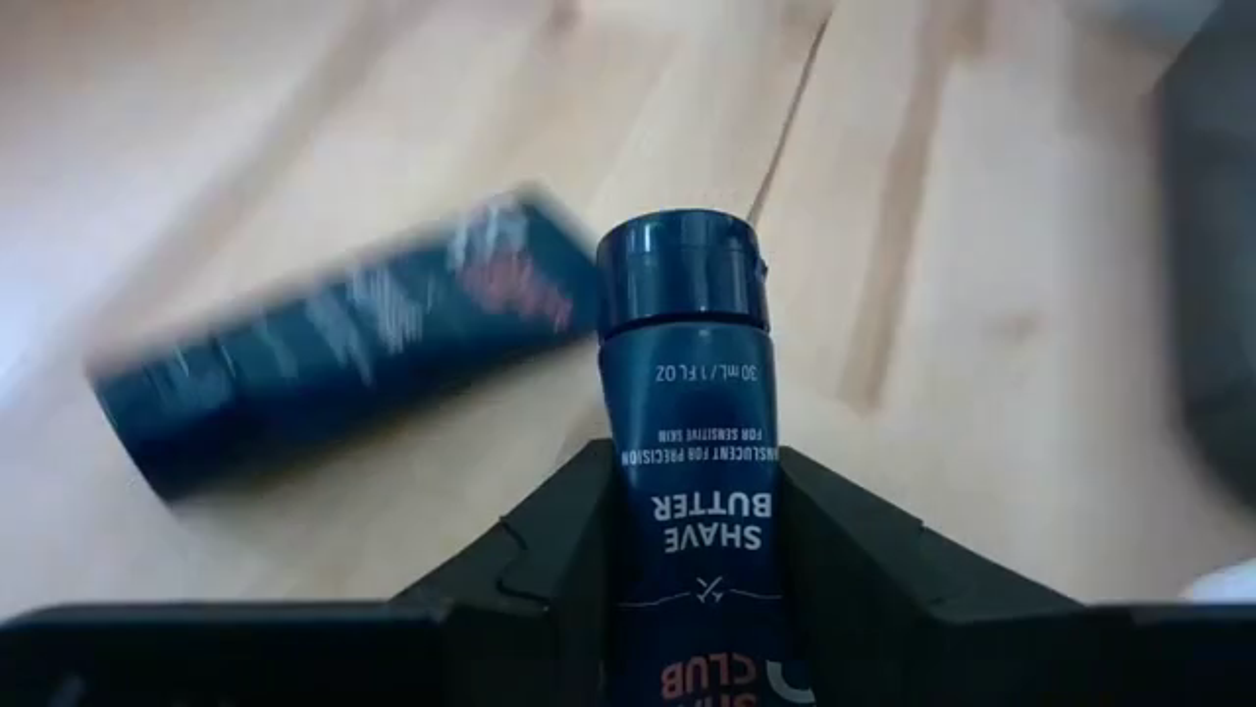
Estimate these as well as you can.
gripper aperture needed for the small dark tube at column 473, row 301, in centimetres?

2.7 centimetres

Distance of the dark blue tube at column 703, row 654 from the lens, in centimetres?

8.0 centimetres

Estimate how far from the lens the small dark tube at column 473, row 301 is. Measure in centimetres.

13.5 centimetres

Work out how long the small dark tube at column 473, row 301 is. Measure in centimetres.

9.8 centimetres

